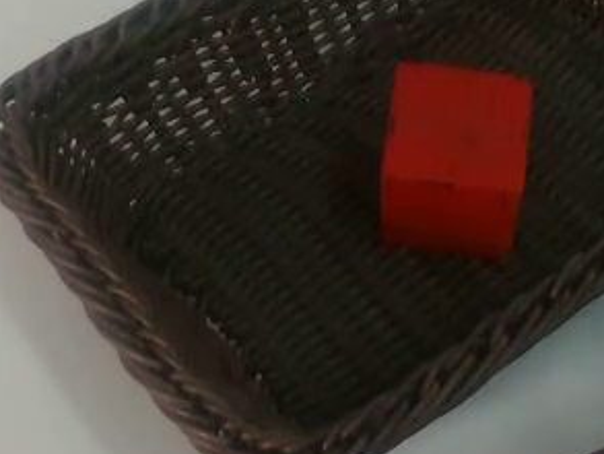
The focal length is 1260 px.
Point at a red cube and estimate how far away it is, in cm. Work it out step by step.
Position in the image: (456, 159)
Edge pixels: (443, 251), (467, 68)
Size in pixels = sqrt((467 - 443)**2 + (251 - 68)**2) = 185 px
Real size ~ 6.7 cm
Distance from the camera = focal length * real size / size in pixels = 1260 * 6.7 / 185 = 45.6 cm
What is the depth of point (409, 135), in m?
0.44
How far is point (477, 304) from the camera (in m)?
0.47
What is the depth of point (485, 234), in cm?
45.6
